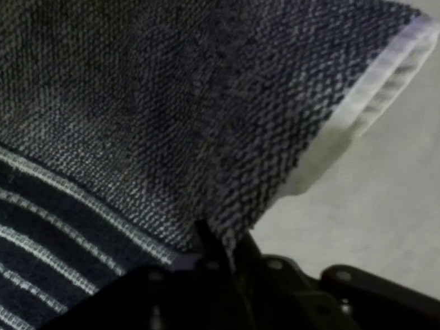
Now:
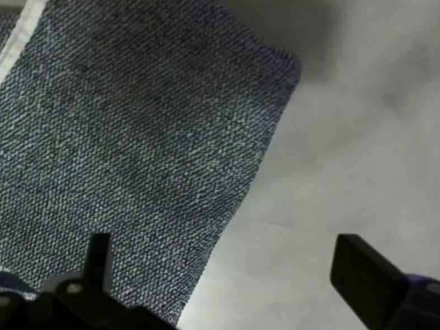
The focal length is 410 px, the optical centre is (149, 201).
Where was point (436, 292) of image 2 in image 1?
on the gripper
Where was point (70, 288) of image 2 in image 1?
on the gripper
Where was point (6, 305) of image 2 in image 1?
on the gripper
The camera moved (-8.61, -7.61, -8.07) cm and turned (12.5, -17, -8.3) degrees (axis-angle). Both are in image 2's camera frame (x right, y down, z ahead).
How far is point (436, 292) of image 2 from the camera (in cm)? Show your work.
Match in image 1: it moves with the camera, so can't triangulate
Estimated depth ≈ 11.4 cm
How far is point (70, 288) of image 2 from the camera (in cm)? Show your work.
Match in image 1: it moves with the camera, so can't triangulate
Estimated depth ≈ 11.4 cm
